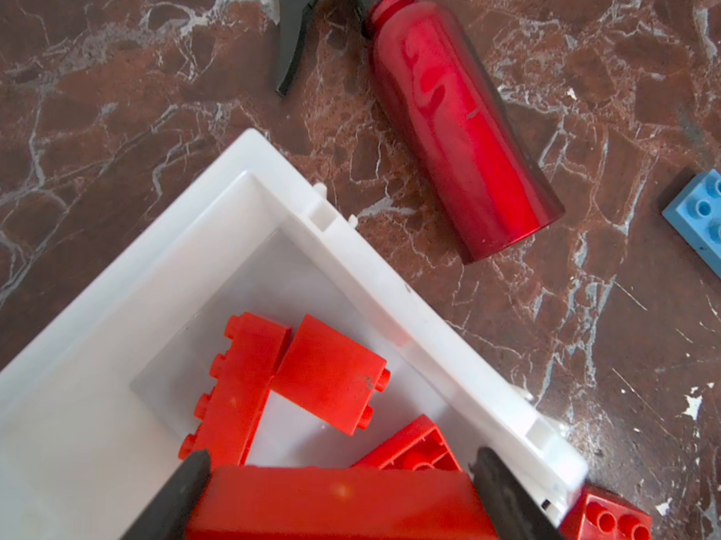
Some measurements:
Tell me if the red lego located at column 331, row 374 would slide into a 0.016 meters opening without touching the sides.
No.
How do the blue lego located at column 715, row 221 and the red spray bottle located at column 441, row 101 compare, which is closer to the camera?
The red spray bottle.
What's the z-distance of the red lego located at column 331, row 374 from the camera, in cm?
15 centimeters.
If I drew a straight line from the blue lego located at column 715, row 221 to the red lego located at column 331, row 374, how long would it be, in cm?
21 centimeters.
